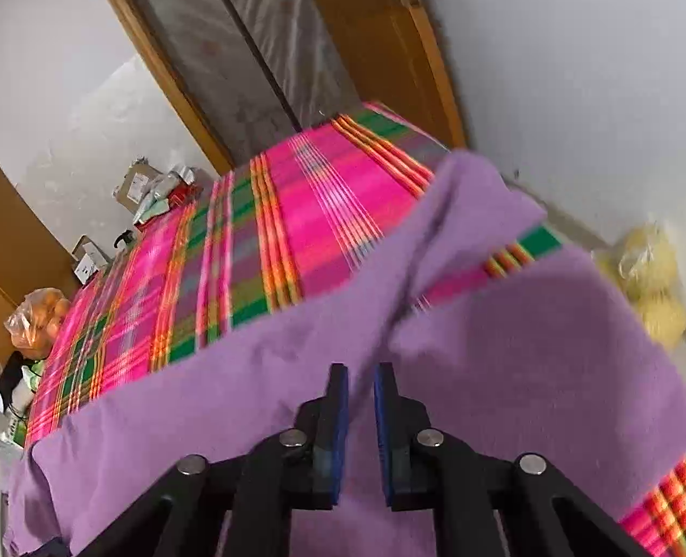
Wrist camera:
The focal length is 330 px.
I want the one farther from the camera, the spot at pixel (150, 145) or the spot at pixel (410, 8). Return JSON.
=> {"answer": "spot at pixel (150, 145)"}
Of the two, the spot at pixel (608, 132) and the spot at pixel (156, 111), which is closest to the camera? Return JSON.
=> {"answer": "spot at pixel (608, 132)"}
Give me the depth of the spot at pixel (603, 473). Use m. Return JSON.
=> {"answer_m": 0.080}
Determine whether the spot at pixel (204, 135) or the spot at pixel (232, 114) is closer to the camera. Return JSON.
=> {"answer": "spot at pixel (204, 135)"}
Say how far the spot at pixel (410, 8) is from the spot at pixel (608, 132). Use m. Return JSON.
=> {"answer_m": 0.579}
